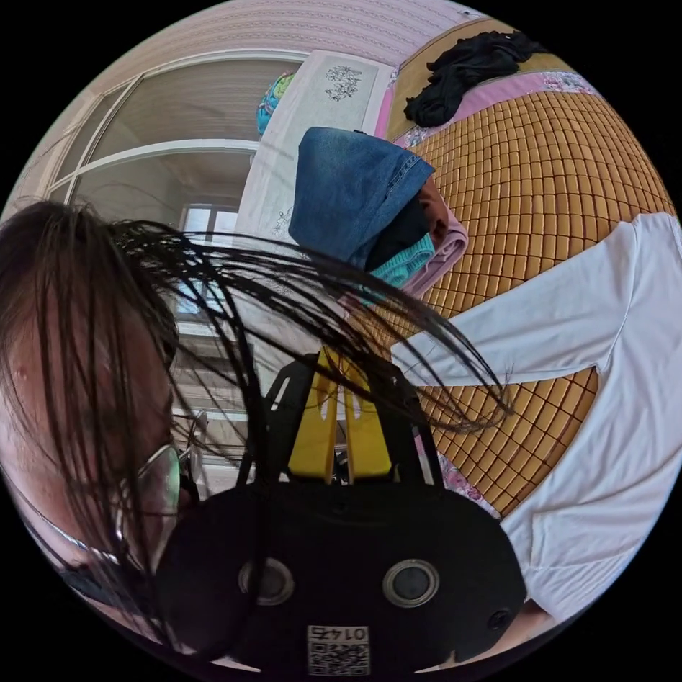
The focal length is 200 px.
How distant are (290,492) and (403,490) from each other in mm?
31

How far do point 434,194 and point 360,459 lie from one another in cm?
40.7

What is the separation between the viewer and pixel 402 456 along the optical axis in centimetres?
6.0

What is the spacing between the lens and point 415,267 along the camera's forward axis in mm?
331

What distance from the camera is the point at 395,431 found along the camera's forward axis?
6.9 cm

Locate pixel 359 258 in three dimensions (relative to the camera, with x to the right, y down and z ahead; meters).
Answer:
(0.031, -0.137, 0.321)

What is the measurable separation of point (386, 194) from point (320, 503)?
0.979ft

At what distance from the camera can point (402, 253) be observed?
1.033ft

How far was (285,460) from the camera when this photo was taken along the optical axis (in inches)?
2.32

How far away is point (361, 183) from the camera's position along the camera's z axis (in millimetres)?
228

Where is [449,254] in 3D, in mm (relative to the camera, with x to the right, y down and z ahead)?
(204, -163, 330)

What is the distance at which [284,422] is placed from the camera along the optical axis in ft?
0.234

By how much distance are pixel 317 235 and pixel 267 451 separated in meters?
0.341

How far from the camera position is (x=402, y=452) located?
61mm

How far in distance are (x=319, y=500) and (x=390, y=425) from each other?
38 millimetres

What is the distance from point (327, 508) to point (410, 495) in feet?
0.076

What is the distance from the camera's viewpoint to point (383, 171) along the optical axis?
20.5cm

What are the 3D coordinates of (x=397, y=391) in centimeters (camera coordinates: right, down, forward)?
(2.5, 2.2, 8.4)
